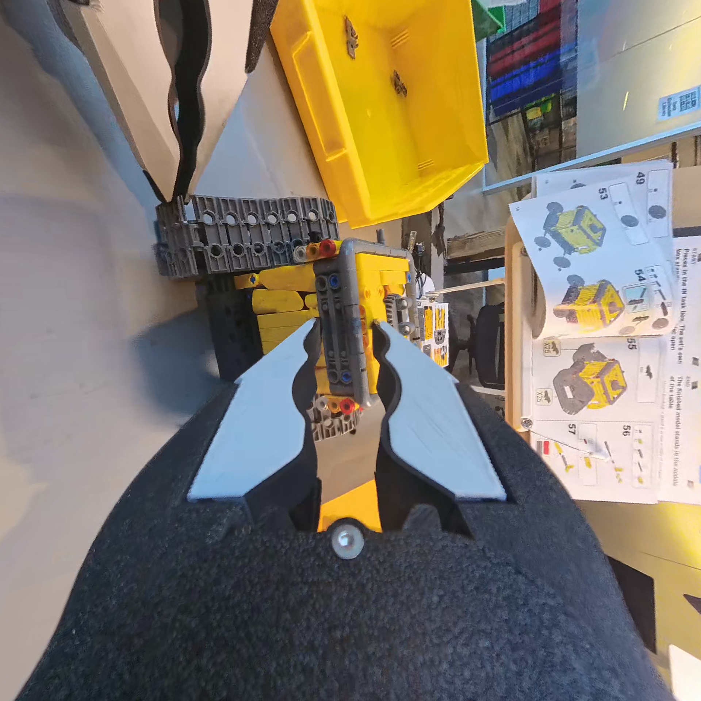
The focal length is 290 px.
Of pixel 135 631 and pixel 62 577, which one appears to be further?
pixel 62 577

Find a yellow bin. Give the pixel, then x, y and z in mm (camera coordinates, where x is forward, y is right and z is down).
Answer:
(379, 114), at (382, 38, -307)

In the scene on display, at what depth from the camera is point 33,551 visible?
0.458ft

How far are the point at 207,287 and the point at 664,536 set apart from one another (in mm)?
4778

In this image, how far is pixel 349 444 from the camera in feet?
1.11

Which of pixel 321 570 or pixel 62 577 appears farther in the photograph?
pixel 62 577

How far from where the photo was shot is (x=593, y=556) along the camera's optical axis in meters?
0.05

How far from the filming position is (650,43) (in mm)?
2792

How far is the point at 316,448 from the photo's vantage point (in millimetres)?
295

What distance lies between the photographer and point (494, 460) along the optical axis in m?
0.07

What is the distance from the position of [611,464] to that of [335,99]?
0.46 metres

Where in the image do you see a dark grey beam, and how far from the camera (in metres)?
[337, 333], 0.146 metres

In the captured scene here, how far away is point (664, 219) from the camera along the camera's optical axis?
0.30 m

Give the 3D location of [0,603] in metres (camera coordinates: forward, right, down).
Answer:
(0.132, -0.156, 0.113)

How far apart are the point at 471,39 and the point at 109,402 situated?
55.2 cm

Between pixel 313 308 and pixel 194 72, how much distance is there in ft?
0.35

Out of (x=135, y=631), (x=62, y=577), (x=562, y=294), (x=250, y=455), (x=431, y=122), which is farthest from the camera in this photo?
(x=431, y=122)

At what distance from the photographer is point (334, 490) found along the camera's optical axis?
317mm

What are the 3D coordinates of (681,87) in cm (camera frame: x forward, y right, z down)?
(268.1, 301.4, -240.2)
